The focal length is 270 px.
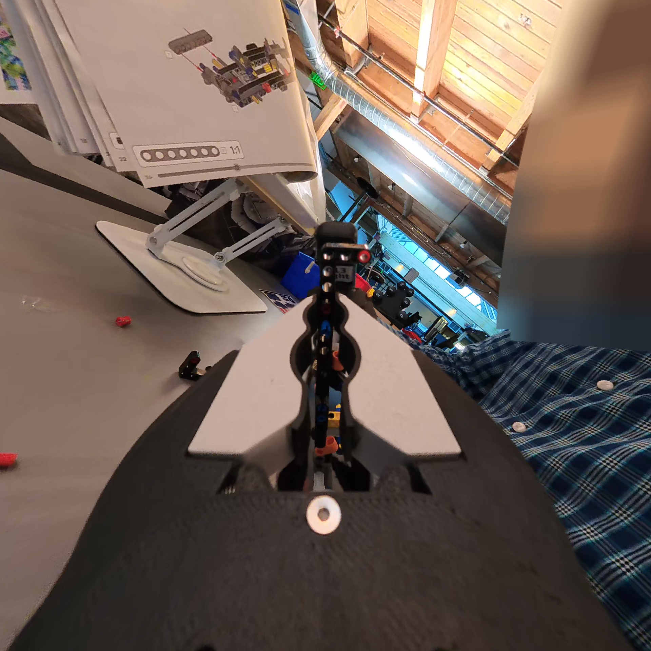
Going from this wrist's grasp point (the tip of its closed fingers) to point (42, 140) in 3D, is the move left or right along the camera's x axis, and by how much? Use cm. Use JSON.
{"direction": "left", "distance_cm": 42.2}

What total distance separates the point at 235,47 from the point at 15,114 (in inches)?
140.44

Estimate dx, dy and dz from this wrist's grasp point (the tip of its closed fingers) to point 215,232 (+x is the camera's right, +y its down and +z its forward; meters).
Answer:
(-0.229, -0.179, 0.417)

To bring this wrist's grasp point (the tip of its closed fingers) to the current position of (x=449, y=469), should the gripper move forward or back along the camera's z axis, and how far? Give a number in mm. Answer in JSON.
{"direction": "back", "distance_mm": 92}

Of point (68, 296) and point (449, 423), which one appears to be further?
point (68, 296)

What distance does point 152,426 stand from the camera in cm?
6.9

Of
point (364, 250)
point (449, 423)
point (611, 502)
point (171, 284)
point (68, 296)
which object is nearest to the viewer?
point (449, 423)

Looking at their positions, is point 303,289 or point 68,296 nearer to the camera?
point 68,296

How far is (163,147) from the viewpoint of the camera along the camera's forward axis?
0.19 metres

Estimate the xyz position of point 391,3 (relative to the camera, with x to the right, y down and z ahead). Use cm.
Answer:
(76.5, -373.3, 316.7)

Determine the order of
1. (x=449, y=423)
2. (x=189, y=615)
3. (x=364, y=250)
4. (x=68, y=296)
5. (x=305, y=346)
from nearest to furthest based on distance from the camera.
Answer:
(x=189, y=615) < (x=449, y=423) < (x=305, y=346) < (x=364, y=250) < (x=68, y=296)

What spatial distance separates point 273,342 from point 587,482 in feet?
0.81

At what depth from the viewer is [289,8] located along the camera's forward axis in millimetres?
3181

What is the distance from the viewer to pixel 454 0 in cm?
262.0

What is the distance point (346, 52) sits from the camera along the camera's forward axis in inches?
148.63

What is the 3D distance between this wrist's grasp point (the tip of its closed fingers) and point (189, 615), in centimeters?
12.8

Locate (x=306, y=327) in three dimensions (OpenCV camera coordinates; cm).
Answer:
(-0.8, 0.1, 10.6)

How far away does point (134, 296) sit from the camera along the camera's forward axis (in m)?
0.26

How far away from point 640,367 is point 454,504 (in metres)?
0.30

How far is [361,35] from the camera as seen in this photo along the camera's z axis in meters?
3.70

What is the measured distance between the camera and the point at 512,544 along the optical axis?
49 millimetres

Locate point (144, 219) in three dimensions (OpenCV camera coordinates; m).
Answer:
(-0.289, -0.169, 0.437)

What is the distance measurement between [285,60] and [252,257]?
0.46 m

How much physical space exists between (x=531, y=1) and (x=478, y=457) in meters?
3.88

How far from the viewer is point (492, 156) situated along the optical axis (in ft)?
11.33

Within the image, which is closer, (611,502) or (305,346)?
(305,346)

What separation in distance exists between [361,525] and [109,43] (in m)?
0.28
